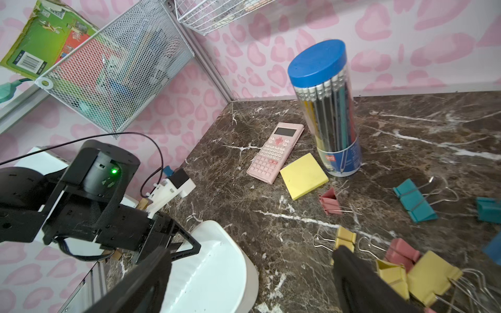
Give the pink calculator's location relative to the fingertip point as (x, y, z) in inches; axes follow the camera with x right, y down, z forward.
(1.9, -1.5, 12.7)
